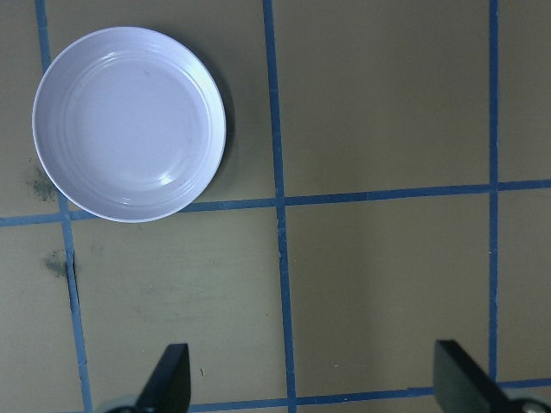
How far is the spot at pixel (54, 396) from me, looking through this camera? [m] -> 0.470m.
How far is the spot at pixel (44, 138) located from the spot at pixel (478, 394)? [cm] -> 44.3cm.
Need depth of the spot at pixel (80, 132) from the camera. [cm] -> 43.0cm.
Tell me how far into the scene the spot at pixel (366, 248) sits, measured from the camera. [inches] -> 17.8in.
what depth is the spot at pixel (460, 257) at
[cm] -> 45.3cm.
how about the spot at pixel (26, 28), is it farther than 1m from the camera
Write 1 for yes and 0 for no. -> 0
